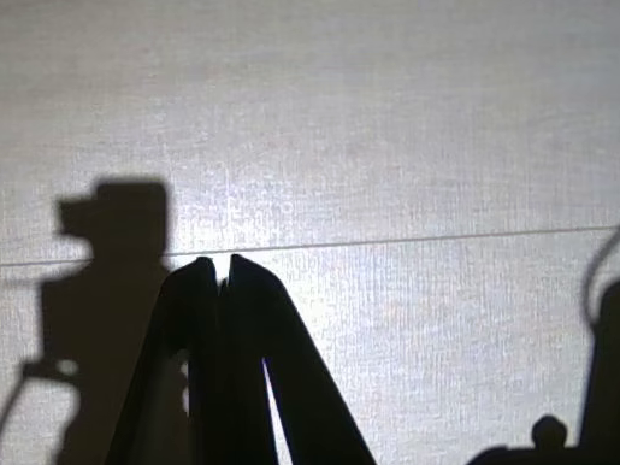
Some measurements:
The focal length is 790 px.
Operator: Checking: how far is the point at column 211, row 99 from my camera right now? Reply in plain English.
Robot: About 56.8 centimeters from the camera.
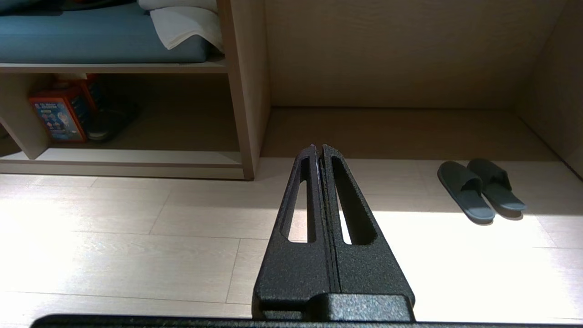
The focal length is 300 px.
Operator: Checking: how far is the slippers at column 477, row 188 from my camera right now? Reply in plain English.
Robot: About 98.6 centimeters from the camera.
